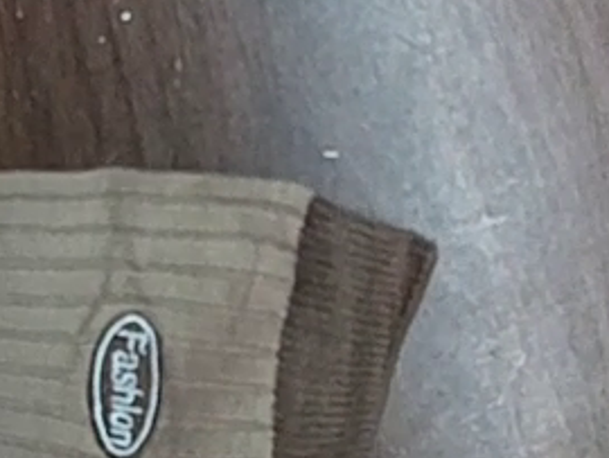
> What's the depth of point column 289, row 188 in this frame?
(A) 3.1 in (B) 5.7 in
B
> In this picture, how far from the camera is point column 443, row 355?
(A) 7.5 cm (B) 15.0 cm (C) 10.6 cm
B
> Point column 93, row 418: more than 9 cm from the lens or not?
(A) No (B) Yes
B
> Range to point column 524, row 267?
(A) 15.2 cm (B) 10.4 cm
A
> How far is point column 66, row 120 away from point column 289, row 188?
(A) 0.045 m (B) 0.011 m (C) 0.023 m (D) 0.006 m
A
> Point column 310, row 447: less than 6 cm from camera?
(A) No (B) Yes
A
